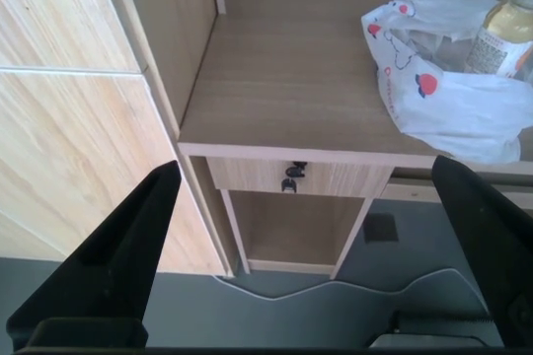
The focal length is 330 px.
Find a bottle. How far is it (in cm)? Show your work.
Position in the image: (518, 18)
Opposite edges: (484, 21), (531, 50)
Apparent span = sqrt((531 - 484)**2 + (50 - 21)**2) = 55 px
True span ~ 6.7 cm
Depth = focal length * true span / apparent span = 330 * 6.7 / 55 = 40.2 cm
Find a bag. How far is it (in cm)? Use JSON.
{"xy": [462, 111], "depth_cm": 39.6}
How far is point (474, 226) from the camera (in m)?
0.10
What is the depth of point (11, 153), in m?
0.52
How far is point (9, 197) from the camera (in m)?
0.66
